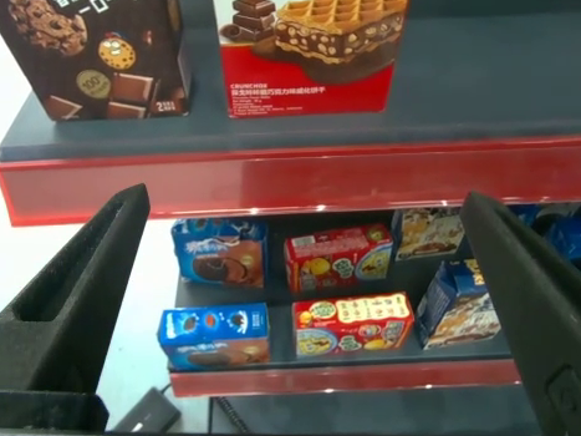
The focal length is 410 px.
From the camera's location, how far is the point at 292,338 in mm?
567

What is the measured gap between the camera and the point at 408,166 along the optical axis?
0.236m

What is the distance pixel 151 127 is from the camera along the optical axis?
23.7 cm

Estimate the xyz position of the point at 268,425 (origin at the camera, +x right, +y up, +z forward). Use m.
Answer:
(-0.046, -0.427, 0.827)

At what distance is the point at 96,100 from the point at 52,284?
180 millimetres

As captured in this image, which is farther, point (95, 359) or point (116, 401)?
point (116, 401)

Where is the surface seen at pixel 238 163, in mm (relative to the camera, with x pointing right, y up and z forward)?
(-30, 31, 230)

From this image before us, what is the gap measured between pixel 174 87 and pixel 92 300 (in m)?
0.173

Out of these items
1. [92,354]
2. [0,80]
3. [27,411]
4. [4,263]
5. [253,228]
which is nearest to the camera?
[27,411]

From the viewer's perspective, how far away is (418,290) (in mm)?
626

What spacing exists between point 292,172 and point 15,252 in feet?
4.710

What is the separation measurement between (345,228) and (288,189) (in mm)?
371

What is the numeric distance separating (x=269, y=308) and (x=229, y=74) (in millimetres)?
430

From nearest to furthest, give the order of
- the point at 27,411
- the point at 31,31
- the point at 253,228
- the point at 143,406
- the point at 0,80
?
the point at 27,411 < the point at 31,31 < the point at 253,228 < the point at 143,406 < the point at 0,80

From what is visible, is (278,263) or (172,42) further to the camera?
(278,263)

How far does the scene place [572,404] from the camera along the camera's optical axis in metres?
0.080

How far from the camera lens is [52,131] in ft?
0.768

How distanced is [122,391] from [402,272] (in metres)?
0.815

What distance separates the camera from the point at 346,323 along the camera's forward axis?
503mm

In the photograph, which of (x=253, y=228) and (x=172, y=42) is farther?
(x=253, y=228)

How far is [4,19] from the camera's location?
19.5 cm

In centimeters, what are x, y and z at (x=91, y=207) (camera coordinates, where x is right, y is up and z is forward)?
(-11.9, 0.6, 23.7)

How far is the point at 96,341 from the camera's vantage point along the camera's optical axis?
0.296 feet
